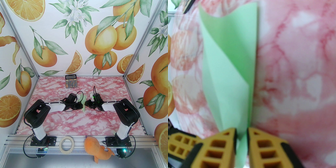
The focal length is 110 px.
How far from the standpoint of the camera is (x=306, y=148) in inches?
2.44

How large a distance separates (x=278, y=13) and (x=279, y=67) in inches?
1.55

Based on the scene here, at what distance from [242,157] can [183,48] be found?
0.275 m

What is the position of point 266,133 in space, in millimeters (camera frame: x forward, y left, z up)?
(78, -12, -38)

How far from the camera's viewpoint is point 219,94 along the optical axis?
127 millimetres

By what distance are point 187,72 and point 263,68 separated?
20.6cm

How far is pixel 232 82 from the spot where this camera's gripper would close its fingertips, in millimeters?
51

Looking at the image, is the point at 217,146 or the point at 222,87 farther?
the point at 222,87

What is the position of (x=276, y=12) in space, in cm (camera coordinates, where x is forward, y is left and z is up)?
(6.4, -1.9, 5.1)

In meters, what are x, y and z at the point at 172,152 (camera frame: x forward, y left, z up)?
(0.075, 0.084, -0.077)

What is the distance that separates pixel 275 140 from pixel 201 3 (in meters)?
0.232

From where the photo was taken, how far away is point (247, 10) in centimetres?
8.0

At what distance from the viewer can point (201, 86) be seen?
0.539 ft

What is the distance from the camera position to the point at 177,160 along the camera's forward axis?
2.71 inches

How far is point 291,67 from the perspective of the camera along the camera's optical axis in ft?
0.218

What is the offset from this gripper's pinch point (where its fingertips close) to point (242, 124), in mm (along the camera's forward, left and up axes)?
(9, 3, 7)

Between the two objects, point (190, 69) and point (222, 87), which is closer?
point (222, 87)

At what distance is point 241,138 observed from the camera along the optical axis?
102 mm

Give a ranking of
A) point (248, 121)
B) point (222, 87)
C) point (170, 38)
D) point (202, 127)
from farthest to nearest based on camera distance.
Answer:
point (170, 38), point (202, 127), point (222, 87), point (248, 121)

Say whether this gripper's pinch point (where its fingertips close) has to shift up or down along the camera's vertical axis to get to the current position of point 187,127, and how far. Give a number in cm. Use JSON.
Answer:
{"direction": "down", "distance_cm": 13.1}

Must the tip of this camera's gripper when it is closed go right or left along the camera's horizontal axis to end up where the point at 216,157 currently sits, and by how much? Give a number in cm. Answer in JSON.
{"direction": "left", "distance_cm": 1.9}

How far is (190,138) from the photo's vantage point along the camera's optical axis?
4.22 inches

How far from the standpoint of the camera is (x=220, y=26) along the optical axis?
10.8 centimetres

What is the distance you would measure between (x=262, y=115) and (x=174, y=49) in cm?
44.3

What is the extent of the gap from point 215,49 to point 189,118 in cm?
24.5

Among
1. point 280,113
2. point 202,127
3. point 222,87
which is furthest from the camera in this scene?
point 202,127

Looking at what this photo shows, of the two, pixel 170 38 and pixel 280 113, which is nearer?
pixel 280 113
